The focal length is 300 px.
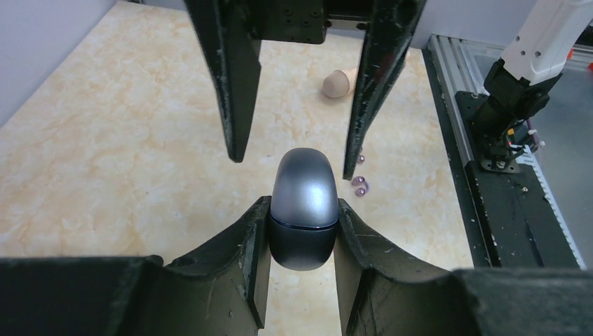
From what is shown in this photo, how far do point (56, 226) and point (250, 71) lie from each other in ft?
1.217

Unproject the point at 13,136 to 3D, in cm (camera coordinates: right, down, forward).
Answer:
(-42.4, -4.6, 44.0)

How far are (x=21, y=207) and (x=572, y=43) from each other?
0.739 metres

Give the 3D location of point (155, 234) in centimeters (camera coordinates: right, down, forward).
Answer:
(-18.6, 8.4, 38.3)

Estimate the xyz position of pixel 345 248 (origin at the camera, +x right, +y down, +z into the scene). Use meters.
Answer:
(0.015, 0.027, 0.103)

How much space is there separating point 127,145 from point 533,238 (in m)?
0.622

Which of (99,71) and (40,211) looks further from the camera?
(99,71)

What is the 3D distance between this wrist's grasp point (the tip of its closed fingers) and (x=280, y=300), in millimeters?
250

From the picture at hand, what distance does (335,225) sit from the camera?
117 mm

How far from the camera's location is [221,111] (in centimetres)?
14.8

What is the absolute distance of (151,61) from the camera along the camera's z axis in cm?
57.1

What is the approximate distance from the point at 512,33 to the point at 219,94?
856mm

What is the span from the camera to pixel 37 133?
0.449m

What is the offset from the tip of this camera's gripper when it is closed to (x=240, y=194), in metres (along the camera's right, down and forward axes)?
(-0.086, 0.019, 0.282)

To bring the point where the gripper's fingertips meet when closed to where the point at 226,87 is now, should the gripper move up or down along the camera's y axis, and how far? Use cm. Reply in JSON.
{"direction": "up", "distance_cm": 5.7}

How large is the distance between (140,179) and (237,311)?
0.411 m

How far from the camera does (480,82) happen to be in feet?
2.135

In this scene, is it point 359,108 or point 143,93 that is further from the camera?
point 143,93

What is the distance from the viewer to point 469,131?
1.800 feet

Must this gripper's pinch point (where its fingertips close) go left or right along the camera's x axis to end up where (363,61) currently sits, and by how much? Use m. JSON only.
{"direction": "right", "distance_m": 0.026}

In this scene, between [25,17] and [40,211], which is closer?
[40,211]

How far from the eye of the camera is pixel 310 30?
0.168 metres

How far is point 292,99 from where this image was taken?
55.7cm

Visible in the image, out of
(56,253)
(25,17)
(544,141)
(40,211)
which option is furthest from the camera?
(544,141)

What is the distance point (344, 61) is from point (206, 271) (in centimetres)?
64.1

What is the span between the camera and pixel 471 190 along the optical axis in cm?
49.6

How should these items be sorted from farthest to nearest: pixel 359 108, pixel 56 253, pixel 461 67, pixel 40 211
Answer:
pixel 461 67, pixel 40 211, pixel 56 253, pixel 359 108
